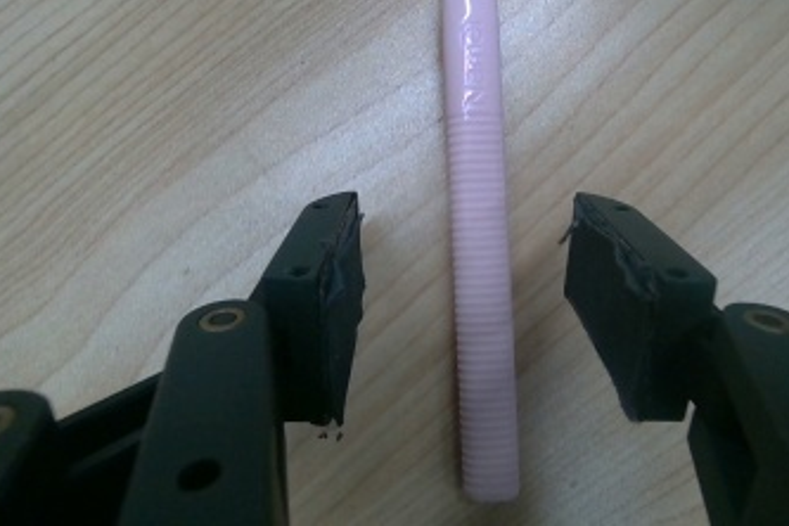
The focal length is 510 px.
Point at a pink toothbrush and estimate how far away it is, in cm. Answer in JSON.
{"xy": [472, 105], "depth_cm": 11.5}
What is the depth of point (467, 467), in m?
0.114
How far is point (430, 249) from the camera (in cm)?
12.1
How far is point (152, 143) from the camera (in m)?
0.119
